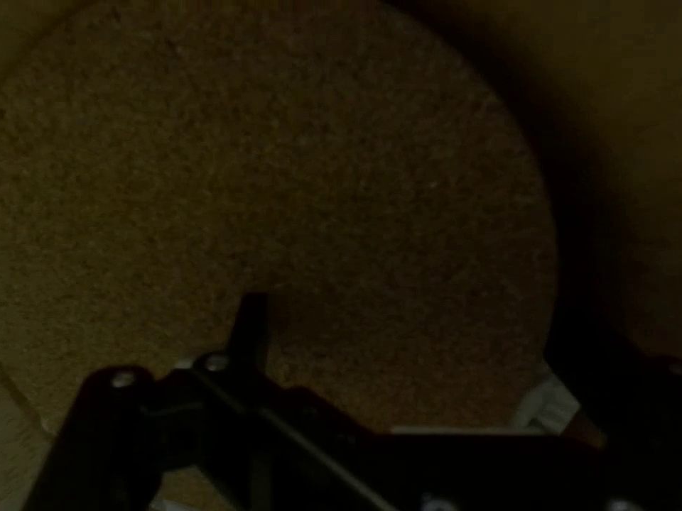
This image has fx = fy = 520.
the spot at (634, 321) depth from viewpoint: 15.9 cm
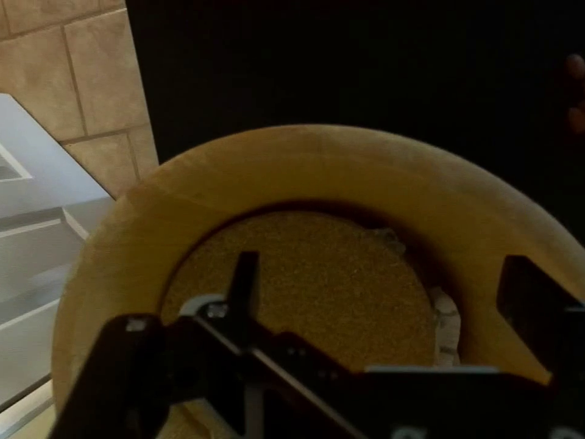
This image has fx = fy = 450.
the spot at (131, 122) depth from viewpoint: 122.7 cm
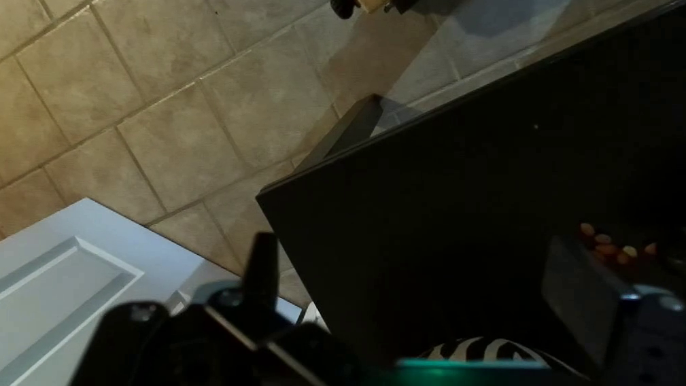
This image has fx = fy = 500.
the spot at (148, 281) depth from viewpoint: 131.3 cm
